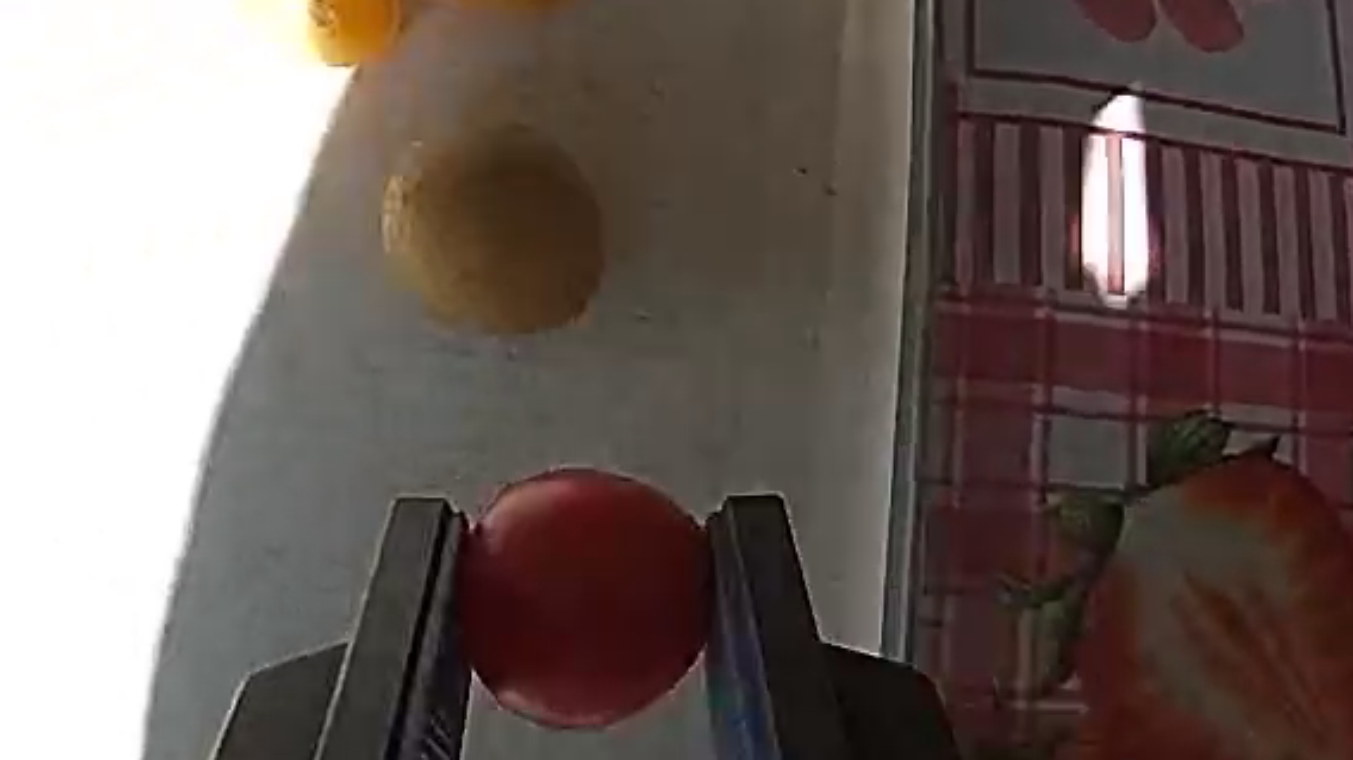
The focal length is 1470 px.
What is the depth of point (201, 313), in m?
0.177
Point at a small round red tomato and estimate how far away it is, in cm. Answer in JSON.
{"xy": [582, 594], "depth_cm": 11.2}
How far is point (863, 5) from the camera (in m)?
0.194
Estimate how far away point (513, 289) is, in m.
0.166
